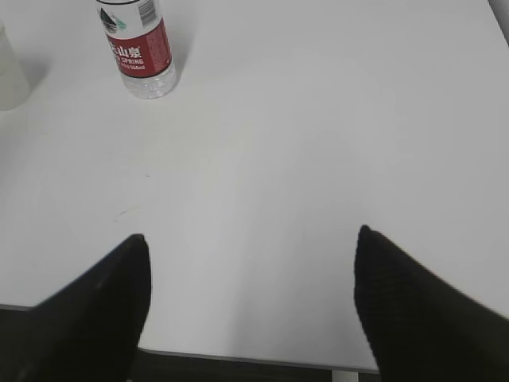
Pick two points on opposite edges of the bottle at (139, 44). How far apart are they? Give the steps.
Real size ≈ 6.1 cm
Endpoints: (113, 53), (167, 36)
Size in pixels = √((167 - 113)² + (53 - 36)²) = 57 px
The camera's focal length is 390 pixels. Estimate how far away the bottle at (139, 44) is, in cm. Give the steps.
Depth = focal length · real size / size in pixels = 390 · 6.1 / 57 = 41.7 cm
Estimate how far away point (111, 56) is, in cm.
52.0
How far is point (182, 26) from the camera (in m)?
0.553
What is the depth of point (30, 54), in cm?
52.5
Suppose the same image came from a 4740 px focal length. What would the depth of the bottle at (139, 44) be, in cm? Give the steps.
Depth = focal length · real size / size in pixels = 4740 · 6.1 / 57 = 507.3 cm
